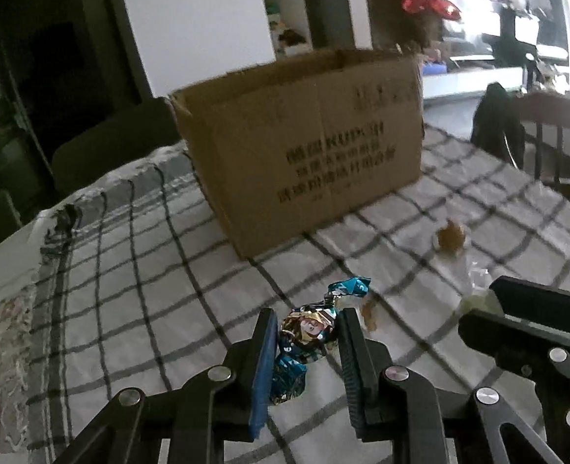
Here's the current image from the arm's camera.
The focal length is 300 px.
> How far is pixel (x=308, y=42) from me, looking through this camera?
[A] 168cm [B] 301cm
[B] 301cm
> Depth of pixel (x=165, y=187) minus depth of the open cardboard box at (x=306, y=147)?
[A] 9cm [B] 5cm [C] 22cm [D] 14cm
[C] 22cm
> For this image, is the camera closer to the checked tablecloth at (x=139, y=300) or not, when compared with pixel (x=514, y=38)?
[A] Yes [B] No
[A] Yes
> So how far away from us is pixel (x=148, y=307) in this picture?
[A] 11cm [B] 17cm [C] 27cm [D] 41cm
[C] 27cm
